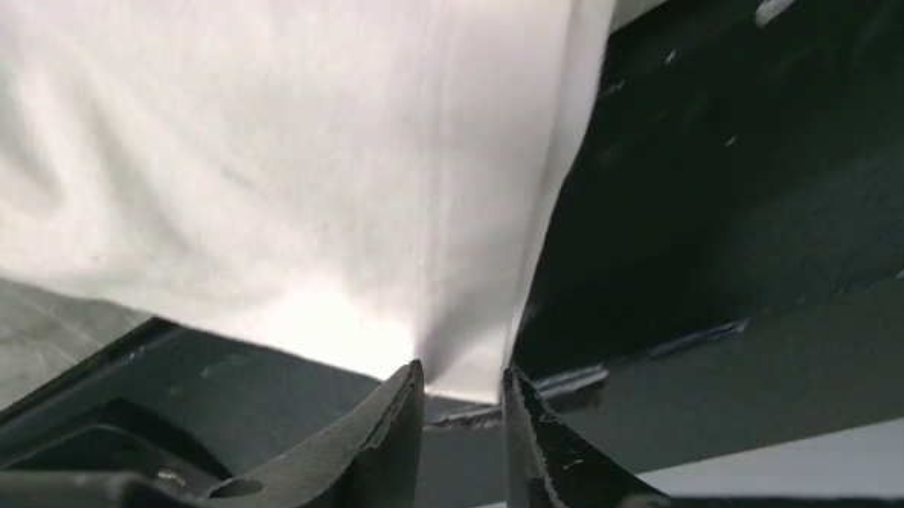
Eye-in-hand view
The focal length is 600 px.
- Which way should the camera turn, left or right, for the black frame rail @ 762,168 to still be visible after whatever is at the centre of the current view has left the frame?
= right
- If the camera were rotated 180 degrees about its viewing axis, would the black frame rail @ 762,168 appear to the right of the gripper?
= no
- Would the cream cloth @ 307,139 mostly fit inside a crop of the image's right half?
= no
